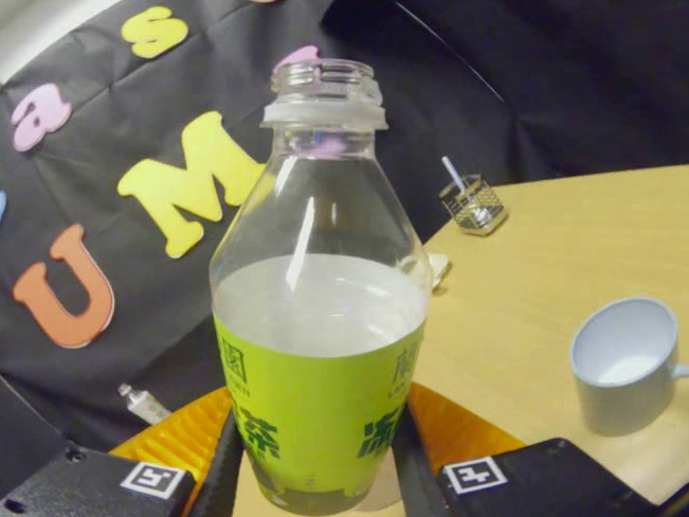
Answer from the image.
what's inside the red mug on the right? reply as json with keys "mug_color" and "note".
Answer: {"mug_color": "light blue-grey", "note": "the mug on the right isn't red, and it looks empty"}
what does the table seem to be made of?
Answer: it looks like light-colored wood.
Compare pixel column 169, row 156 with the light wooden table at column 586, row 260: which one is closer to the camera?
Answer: light wooden table at column 586, row 260
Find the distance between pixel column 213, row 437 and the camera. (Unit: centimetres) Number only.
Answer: 10
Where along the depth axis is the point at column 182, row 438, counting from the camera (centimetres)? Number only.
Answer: 9
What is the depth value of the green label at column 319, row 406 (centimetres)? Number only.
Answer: 8
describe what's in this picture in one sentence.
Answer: a gripper with orange ribbed fingers holds an open, partly filled bottle with a green label near a light wooden table with a mug on it, with colorful letters on a black backdrop behind.
